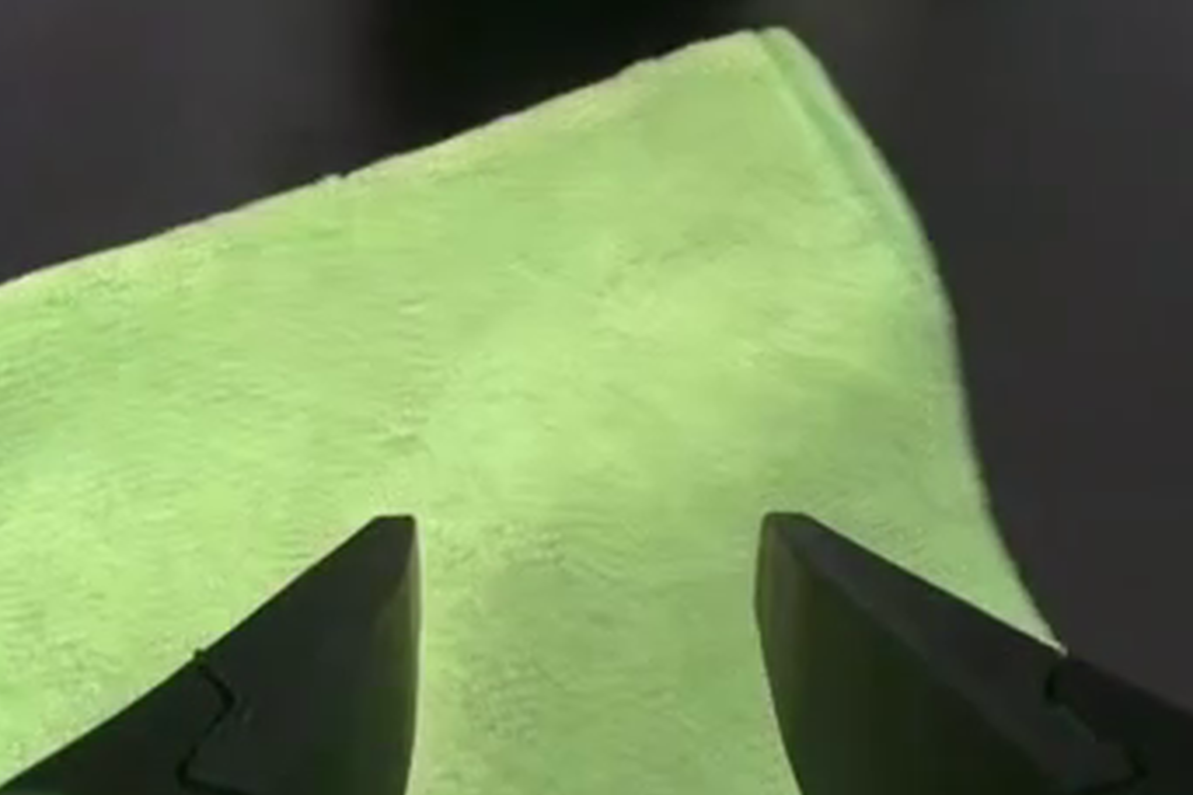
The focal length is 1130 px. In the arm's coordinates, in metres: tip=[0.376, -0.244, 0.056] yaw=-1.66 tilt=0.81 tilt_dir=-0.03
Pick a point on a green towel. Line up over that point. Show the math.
Green towel: at (570, 336)
Going straight down, the gripper lands at: (589, 689)
Offset right in the picture ≈ -0.001 m
Offset up in the picture ≈ 0.057 m
Picture right, in the arm's axes = (cos(yaw), sin(yaw)) = (cos(-1.66), sin(-1.66)) = (-0.089, -0.996)
Picture up, in the arm's axes = (-sin(yaw), cos(yaw)) = (0.996, -0.089)
Move = offset right × picture right + offset up × picture up = -0.001 × (-0.089, -0.996) + 0.057 × (0.996, -0.089) = (0.057, -0.004) m
Target = tip + move = (0.376, -0.244) + (0.057, -0.004) = (0.433, -0.248) m
Distance to move = √(0.057² + (-0.004)²) = 0.057 m
Already lined up (within 0.02 m)? 0.057 ≥ 0.02, so no
